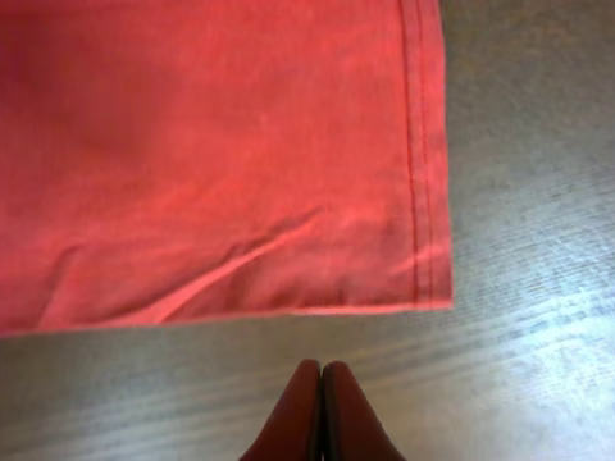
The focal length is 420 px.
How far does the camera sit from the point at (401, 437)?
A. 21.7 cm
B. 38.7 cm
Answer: A. 21.7 cm
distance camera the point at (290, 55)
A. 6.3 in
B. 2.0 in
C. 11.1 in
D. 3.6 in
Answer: A. 6.3 in
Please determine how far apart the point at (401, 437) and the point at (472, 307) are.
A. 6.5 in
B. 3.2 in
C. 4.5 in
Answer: B. 3.2 in
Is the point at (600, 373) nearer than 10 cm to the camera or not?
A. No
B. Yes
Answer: A. No
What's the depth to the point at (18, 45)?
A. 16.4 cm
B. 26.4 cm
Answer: A. 16.4 cm
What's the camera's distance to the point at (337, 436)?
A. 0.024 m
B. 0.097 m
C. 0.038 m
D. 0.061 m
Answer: D. 0.061 m
